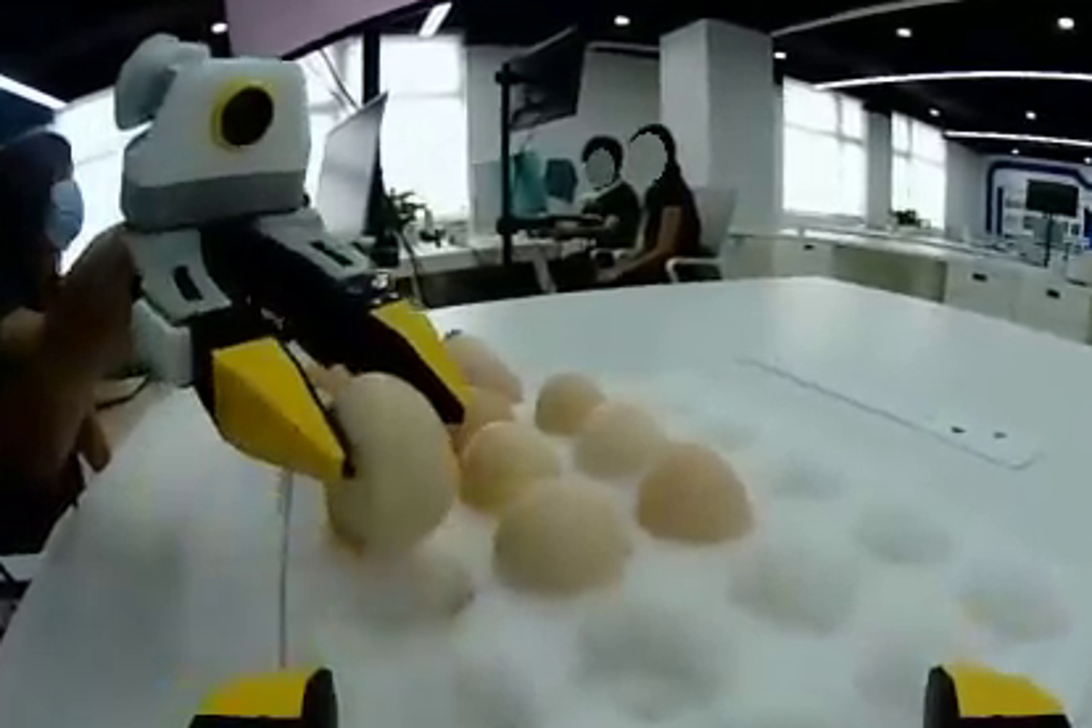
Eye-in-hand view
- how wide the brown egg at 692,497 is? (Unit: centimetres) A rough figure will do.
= 4
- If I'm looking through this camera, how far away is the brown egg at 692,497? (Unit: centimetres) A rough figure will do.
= 19
